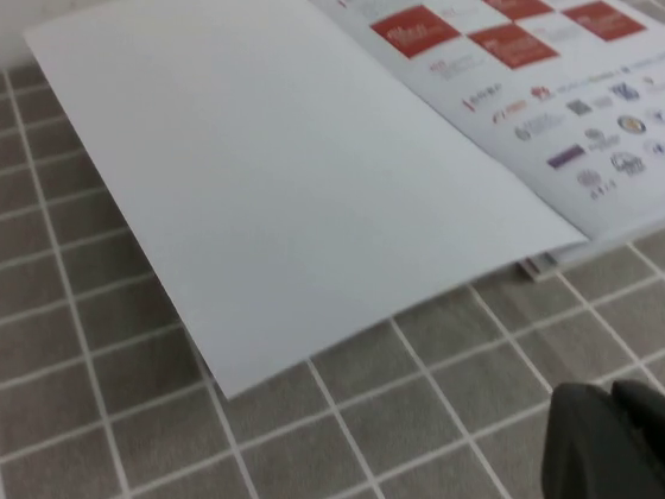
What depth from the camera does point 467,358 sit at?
356 millimetres

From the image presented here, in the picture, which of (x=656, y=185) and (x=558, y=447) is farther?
(x=656, y=185)

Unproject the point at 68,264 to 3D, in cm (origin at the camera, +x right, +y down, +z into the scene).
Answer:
(-14.6, 0.8, 39.6)

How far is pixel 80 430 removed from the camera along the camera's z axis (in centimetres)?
32.7

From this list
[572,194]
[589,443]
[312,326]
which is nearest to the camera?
[589,443]

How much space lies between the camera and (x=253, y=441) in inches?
12.75

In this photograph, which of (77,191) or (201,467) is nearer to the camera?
(201,467)

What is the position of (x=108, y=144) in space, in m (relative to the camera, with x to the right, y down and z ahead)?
(-0.120, -0.056, 0.384)

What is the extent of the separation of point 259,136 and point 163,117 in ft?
0.181

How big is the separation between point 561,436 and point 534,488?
0.224 m

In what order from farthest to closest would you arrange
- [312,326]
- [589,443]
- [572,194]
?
[572,194], [312,326], [589,443]

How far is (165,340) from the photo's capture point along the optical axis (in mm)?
362

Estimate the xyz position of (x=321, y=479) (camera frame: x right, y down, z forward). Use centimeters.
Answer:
(-0.5, 10.0, 31.2)

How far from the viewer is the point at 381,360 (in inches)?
13.95

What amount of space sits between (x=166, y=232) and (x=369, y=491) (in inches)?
6.02

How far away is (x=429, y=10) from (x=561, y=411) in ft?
1.591

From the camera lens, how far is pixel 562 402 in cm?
10.7

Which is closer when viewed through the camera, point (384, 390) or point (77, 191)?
point (384, 390)

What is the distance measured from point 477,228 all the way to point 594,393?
27.4 cm

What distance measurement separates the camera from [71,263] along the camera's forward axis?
39.7 cm

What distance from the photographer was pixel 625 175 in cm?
42.0

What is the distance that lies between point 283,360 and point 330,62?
0.248 metres

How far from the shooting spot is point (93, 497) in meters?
0.306
